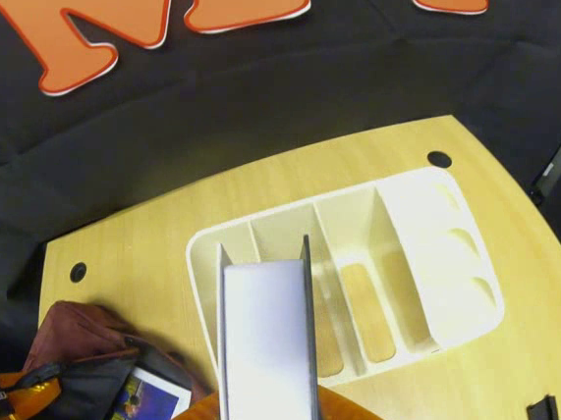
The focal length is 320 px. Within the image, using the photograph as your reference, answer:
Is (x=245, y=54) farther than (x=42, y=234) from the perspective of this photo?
No

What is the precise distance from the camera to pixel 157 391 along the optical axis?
0.38 meters

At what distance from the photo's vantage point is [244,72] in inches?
15.71

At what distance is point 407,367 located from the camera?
0.36 metres

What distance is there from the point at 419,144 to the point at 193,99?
0.46 meters

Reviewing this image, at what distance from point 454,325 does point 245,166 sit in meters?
0.53

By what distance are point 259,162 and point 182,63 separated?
34.3 cm

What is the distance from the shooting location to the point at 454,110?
585 mm

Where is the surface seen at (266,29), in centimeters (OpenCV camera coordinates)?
(-1.2, -26.0, 33.5)

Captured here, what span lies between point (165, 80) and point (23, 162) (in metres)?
0.30

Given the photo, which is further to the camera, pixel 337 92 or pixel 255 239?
pixel 337 92

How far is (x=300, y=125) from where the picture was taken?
0.56 meters

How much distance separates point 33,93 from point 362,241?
532 mm

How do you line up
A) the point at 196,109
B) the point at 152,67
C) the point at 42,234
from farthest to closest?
the point at 42,234 > the point at 196,109 > the point at 152,67

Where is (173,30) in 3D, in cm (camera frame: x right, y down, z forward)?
(-11.7, -24.7, 29.9)

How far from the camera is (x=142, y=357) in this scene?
16.01 inches

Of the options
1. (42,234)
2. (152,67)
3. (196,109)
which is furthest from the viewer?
(42,234)

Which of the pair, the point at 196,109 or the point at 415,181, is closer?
the point at 415,181

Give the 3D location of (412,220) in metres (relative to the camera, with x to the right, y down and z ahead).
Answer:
(0.150, 0.009, 0.338)

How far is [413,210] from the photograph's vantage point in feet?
1.13

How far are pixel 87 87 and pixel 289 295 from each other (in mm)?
404

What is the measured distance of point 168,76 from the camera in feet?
1.21

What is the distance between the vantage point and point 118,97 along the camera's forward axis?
370 millimetres
